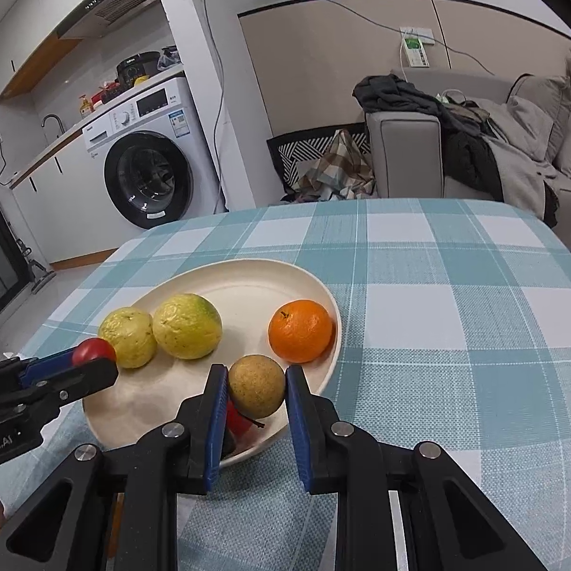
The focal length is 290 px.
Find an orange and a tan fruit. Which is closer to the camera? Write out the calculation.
Orange: at (301, 328), depth: about 17.0 cm
Tan fruit: at (256, 377), depth: about 10.8 cm
Comparison: 10.8 < 17.0
Closer to the camera: tan fruit
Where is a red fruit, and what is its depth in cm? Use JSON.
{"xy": [89, 349], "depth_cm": 15.9}
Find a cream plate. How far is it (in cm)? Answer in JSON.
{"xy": [248, 289], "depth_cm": 25.8}
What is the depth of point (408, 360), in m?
0.17
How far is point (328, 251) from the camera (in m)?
0.29
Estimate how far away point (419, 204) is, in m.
0.33
